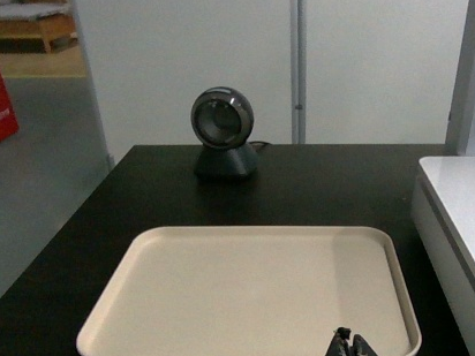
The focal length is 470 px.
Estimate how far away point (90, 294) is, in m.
0.48
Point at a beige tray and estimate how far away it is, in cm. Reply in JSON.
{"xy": [195, 295], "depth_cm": 47.3}
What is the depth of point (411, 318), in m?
0.42
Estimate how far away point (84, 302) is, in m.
0.47
